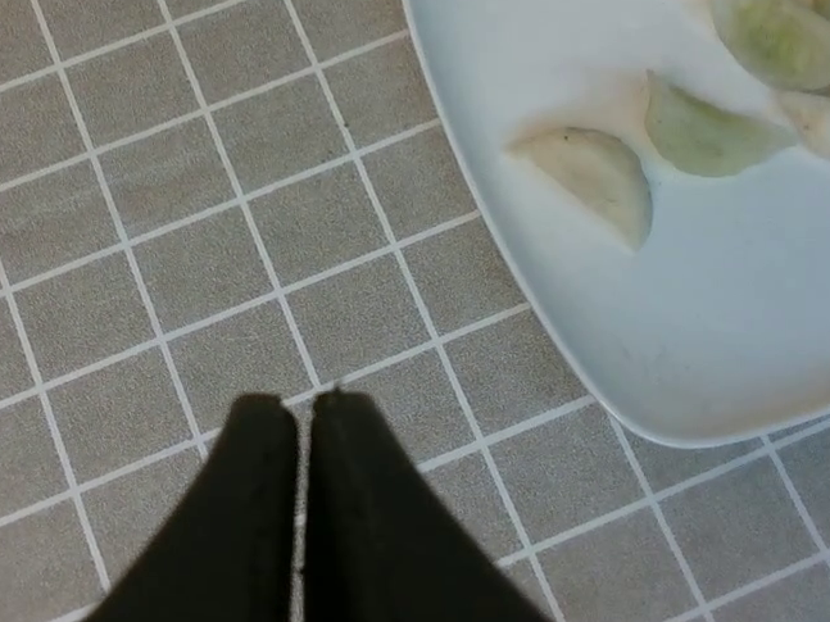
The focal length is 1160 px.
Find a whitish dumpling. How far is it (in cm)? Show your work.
Pixel: (588, 160)
Edges: (547, 130), (651, 215)
Span in pixels = √((651 - 547)² + (215 - 130)²) = 134 px
True span ≈ 4.8 cm
Distance = focal length · true span / span in pixels = 1160 · 4.8 / 134 = 41.6 cm
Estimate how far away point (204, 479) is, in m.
0.096
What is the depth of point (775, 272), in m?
0.423
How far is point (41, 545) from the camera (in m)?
0.409
